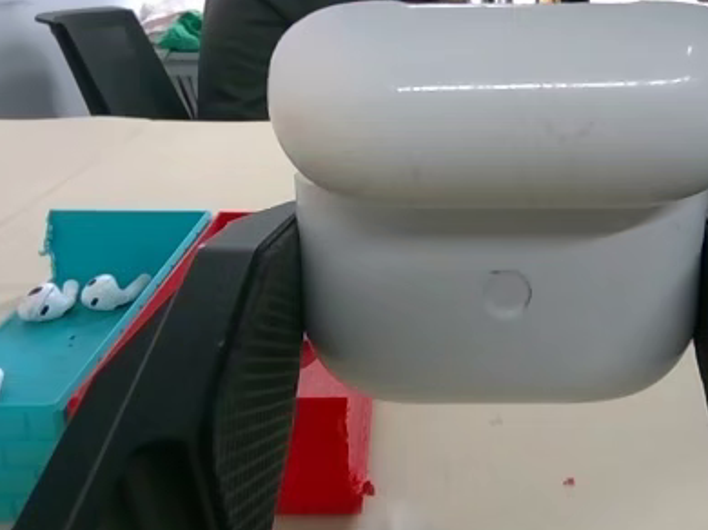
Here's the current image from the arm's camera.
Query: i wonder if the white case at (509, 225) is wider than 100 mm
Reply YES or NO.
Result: NO
